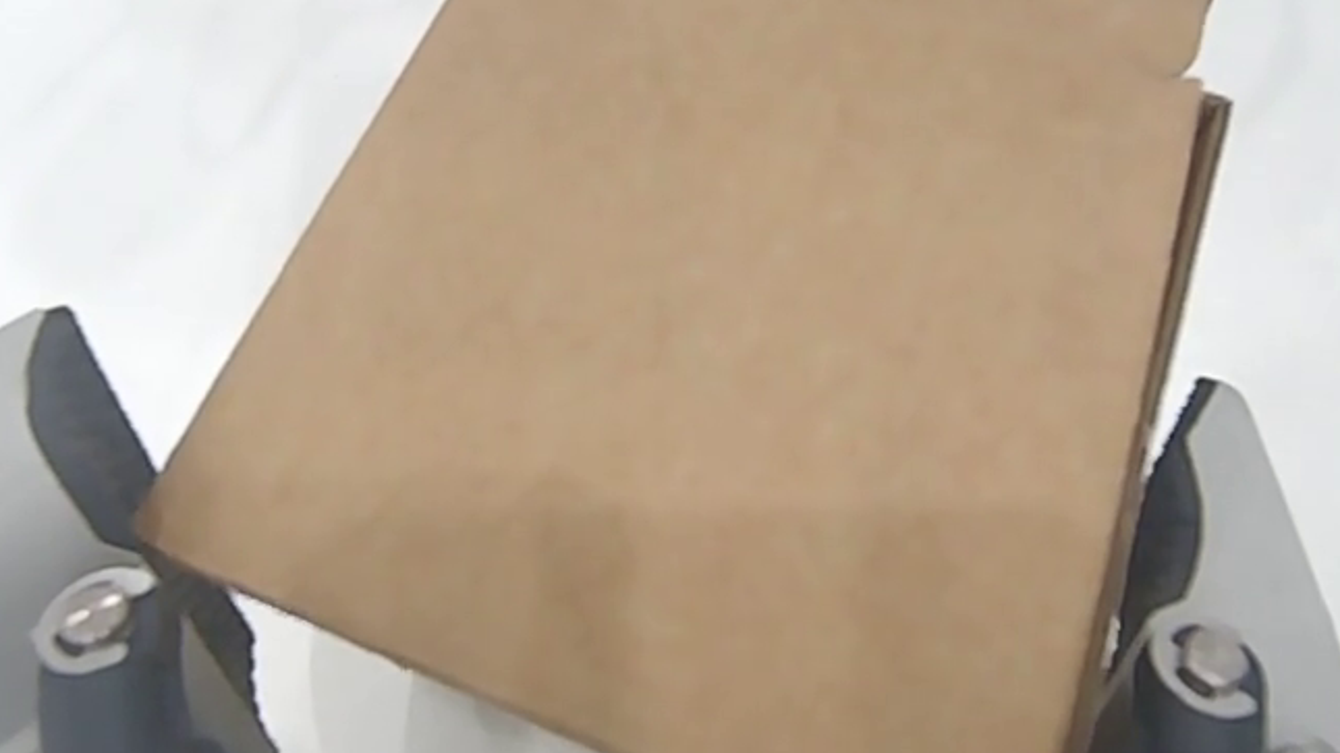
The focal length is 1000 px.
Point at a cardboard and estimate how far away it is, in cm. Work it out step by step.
Position in the image: (704, 372)
Opposite edges: (368, 134), (1139, 457)
Apparent span = sqrt((1139 - 368)^2 + (457 - 134)^2) = 836 px
Physical span ≈ 8.4 cm
Distance from the camera = focal length * physical span / apparent span = 1000 * 8.4 / 836 = 10.0 cm
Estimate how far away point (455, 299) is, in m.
0.097
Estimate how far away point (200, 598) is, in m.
0.092
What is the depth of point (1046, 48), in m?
0.106
